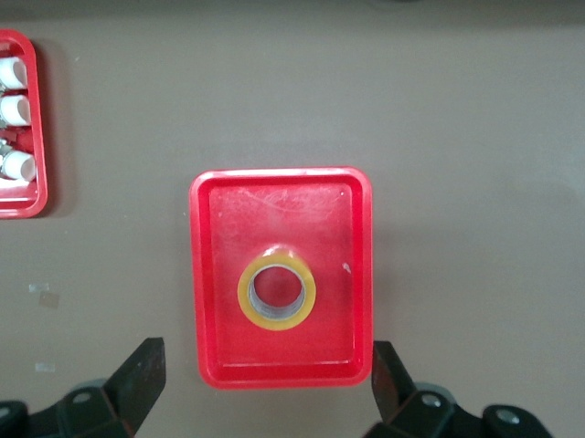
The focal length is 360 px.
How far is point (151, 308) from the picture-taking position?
1.832 ft

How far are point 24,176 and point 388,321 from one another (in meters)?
0.585

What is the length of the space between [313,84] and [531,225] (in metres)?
0.402

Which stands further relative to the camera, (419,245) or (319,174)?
(419,245)

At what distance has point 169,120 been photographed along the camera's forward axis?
533 mm

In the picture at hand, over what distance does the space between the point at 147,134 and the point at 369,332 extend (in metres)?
0.451

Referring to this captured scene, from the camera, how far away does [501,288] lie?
0.553 metres

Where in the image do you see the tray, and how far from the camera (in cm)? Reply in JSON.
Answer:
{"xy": [218, 355], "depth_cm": 55.9}

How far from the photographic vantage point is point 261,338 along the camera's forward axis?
0.560m

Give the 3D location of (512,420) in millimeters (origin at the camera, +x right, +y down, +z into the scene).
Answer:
(58, 53, 94)

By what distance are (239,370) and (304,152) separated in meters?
0.355

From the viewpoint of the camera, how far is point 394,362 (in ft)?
0.423

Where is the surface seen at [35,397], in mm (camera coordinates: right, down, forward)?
(-422, 288, 571)

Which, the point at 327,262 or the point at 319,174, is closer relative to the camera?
the point at 319,174

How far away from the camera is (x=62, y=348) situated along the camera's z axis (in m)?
0.564

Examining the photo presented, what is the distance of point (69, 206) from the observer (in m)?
0.545

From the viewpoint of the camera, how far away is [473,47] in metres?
0.523
